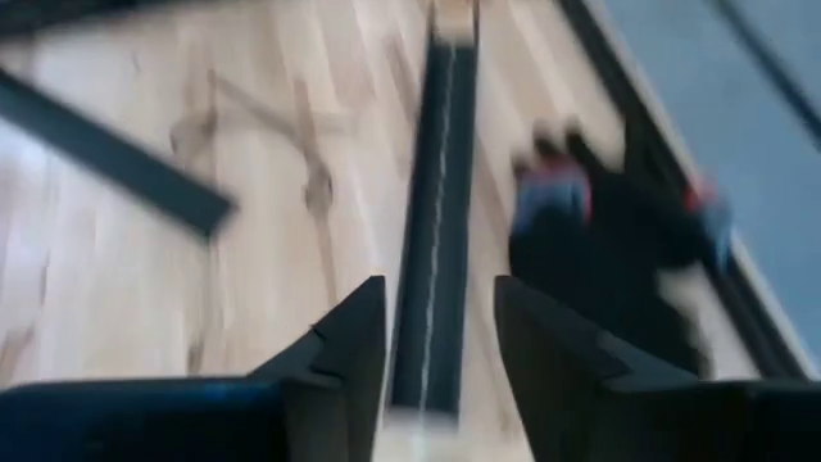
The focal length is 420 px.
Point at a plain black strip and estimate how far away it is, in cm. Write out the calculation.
Location: (184, 198)
Opposite edges: (96, 172), (117, 136)
Span in pixels = sqrt((117 - 96)**2 + (172 - 136)**2) = 42 px
Physical span ~ 4.4 cm
Depth = focal length * physical span / span in pixels = 420 * 4.4 / 42 = 44.0 cm
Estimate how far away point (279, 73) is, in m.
0.471
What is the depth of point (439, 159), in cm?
40.8
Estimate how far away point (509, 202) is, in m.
0.390
